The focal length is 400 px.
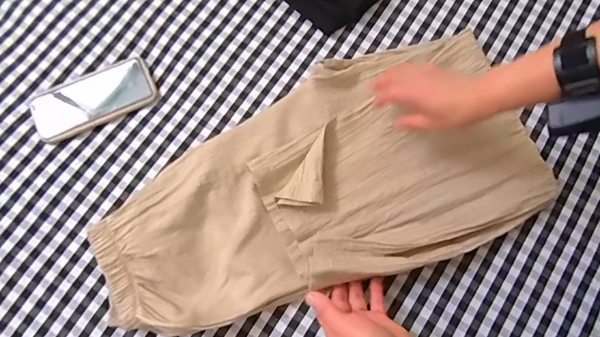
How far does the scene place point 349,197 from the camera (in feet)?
1.75

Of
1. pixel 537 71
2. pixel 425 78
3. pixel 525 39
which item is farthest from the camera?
pixel 525 39

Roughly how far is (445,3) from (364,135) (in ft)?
0.84

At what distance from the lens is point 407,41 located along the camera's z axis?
0.59m

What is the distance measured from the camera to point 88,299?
1.852ft

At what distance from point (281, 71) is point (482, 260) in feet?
1.29

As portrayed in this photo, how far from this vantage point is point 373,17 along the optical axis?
60.4 cm

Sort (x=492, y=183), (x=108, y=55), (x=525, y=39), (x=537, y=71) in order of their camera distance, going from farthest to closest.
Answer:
(x=108, y=55) > (x=525, y=39) > (x=492, y=183) > (x=537, y=71)

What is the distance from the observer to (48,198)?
59.7 centimetres

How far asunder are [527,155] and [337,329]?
0.35m

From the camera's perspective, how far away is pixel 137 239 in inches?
20.96

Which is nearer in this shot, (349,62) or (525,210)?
(525,210)

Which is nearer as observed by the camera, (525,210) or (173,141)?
(525,210)

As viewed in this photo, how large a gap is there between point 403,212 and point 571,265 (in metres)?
0.24

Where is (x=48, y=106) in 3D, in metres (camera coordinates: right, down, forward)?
(-0.353, -0.088, 0.622)

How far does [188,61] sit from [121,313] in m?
0.36

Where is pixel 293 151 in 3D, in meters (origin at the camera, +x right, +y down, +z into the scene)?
(-0.007, -0.024, 0.559)

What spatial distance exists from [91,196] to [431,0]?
1.892 ft

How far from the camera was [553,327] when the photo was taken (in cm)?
47.4

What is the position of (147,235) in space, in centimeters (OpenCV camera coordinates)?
(-18.7, 8.5, 53.0)

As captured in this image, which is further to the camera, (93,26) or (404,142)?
(93,26)

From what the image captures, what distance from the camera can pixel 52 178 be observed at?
60.2cm

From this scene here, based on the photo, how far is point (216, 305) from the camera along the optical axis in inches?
19.70
